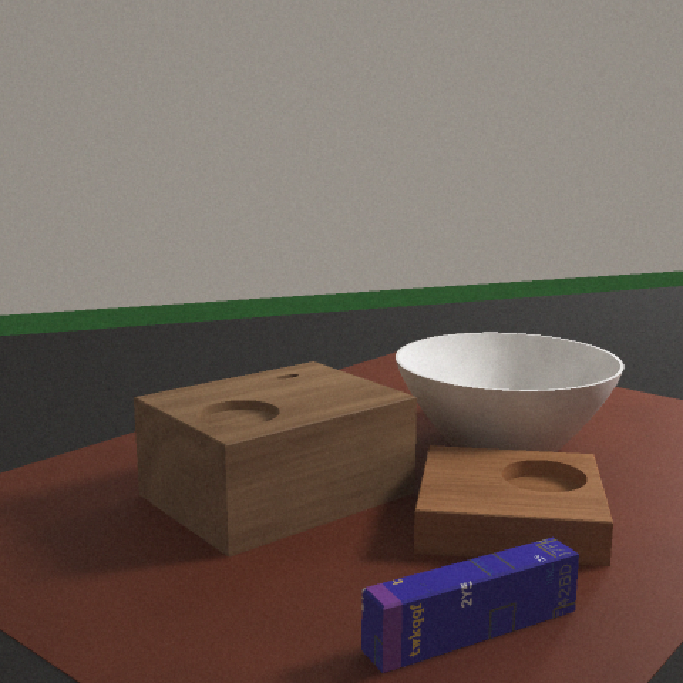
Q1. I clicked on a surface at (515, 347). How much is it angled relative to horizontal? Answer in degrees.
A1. 66

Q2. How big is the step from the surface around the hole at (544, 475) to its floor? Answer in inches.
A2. 0.3

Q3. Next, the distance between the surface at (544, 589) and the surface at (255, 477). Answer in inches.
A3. 4.5

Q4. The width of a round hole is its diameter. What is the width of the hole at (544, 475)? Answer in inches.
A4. 1.4

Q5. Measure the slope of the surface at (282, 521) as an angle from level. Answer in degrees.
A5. 90

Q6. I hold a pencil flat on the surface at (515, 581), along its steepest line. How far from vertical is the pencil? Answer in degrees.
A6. 0

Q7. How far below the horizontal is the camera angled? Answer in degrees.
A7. 14

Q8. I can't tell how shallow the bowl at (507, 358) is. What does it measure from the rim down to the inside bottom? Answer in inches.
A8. 1.6

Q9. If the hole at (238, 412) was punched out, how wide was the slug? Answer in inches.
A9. 1.3

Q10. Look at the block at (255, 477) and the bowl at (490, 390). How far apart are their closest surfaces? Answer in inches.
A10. 0.9

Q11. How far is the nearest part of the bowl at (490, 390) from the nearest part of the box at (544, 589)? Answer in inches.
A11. 3.9

